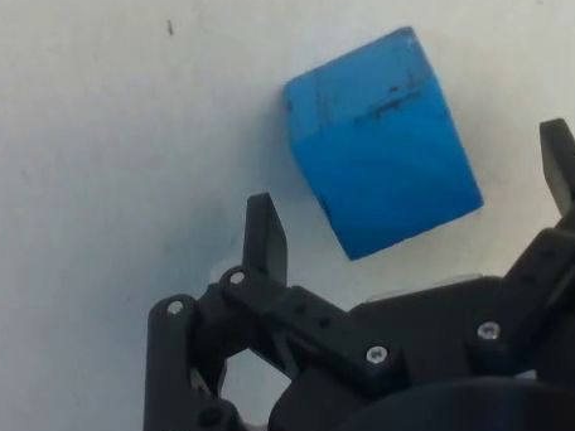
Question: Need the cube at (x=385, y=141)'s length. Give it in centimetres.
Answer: ~6.8 centimetres

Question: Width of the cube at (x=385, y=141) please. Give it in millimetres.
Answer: ~48 millimetres

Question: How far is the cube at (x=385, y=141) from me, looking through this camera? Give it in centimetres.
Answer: ~23.3 centimetres

